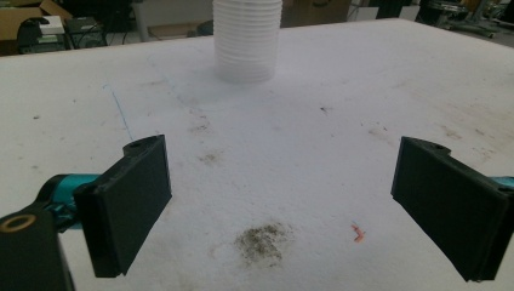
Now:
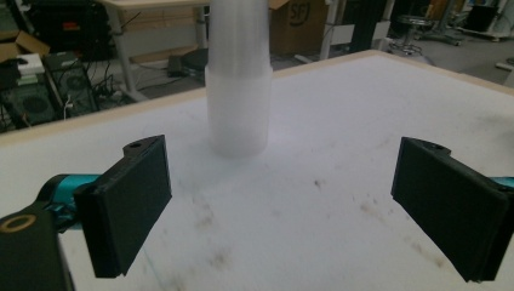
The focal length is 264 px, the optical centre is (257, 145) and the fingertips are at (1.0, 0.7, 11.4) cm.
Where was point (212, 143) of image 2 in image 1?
[217, 71]
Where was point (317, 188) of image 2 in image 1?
[323, 113]
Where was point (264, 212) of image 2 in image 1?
[264, 127]
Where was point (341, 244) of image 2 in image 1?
[343, 158]
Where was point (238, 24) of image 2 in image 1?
out of view
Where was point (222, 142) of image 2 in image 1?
[227, 70]
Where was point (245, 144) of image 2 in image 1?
[250, 74]
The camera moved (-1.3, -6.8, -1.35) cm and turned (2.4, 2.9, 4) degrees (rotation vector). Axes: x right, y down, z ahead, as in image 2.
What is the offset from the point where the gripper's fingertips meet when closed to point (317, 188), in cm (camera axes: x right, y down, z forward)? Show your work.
Same point in image 1: (323, 113)
Lens distortion: small
Without the rotation = (323, 113) rotated by (-2.4, -2.9, -4) degrees = (307, 120)
Disparity in y = 120 - 188 = -68 px
Pixels from centre = 120 - 145 = -25 px
Depth = (focal length * move down - pixels from centre * move ahead) / disparity = (264 * (-6.8) - (-25) * (-1.35)) / (-68) = (-1795.2 - 33.75) / (-68) = -1828.95 / (-68) = 26.9 cm
Right of the camera = (x - centre x) * depth / focal length = (317 - 257) * 26.9 / 264 = 6.1 cm
Down from the camera = (y - centre y) * depth / focal length = (188 - 145) * 26.9 / 264 = 4.4 cm
Offset = (right, down, depth) - fingertips = (6.1, 4.4, 26.9) - (1.0, 0.7, 11.4) = (5.1, 3.7, 15.5) cm
Between the fingers? no
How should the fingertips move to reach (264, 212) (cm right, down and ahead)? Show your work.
Same point in image 1: (264, 127)
Lens distortion: small
Without the rotation = (264, 127) rotated by (-2.4, -2.9, -4) degrees = (250, 138)
Disparity in y = 138 - 212 = -74 px
Pixels from centre = 138 - 145 = -7 px
Depth = (focal length * move down - pixels from centre * move ahead) / disparity = (264 * (-6.8) - (-7) * (-1.35)) / (-74) = (-1795.2 - 9.45) / (-74) = -1804.65 / (-74) = 24.4 cm
Right of the camera = (x - centre x) * depth / focal length = (264 - 257) * 24.4 / 264 = 0.6 cm
Down from the camera = (y - centre y) * depth / focal length = (212 - 145) * 24.4 / 264 = 6.2 cm
Offset = (right, down, depth) - fingertips = (0.6, 6.2, 24.4) - (1.0, 0.7, 11.4) = (-0.4, 5.5, 13.0) cm
Between the fingers? no
